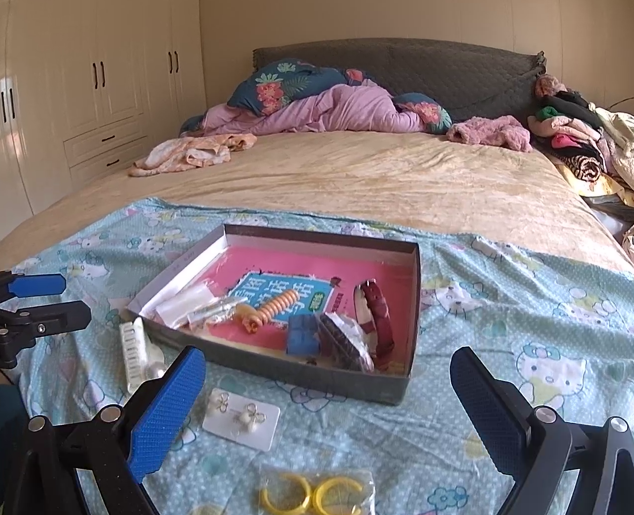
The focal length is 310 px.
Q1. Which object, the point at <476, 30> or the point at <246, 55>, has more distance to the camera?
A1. the point at <246, 55>

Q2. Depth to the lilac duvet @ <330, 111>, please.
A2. ~1.44 meters

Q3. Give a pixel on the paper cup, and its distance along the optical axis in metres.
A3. not visible

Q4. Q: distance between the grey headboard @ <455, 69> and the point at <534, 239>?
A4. ~1.65 meters

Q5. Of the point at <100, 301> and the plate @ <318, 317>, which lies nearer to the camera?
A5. not in frame

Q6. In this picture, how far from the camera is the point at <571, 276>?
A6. ~0.35 meters

